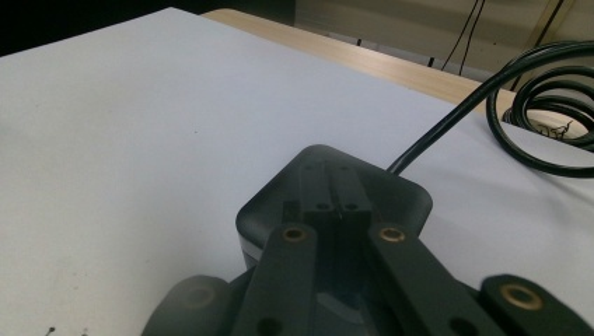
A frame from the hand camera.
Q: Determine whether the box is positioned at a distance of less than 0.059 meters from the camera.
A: nope
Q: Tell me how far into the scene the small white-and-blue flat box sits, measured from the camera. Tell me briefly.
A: No small white-and-blue flat box in view, so I can't say.
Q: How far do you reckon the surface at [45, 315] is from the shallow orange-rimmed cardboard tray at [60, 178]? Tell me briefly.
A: I don't see a shallow orange-rimmed cardboard tray.
